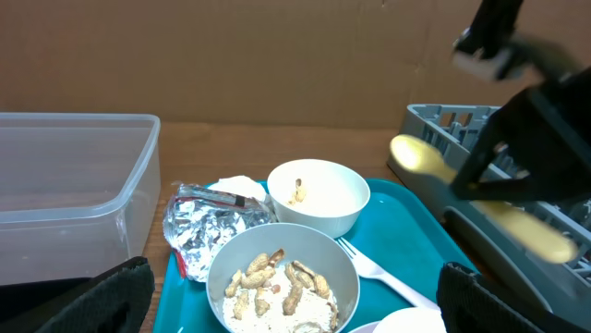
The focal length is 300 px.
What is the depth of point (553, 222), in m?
0.255
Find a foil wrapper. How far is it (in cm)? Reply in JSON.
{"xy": [208, 215], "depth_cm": 29.0}
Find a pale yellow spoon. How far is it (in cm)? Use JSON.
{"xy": [416, 155], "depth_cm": 27.9}
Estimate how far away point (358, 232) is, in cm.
35.7
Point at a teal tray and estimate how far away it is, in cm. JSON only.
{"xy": [397, 234], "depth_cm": 36.0}
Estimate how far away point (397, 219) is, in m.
0.384
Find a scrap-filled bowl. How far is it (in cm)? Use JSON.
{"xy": [308, 248], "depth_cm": 28.5}
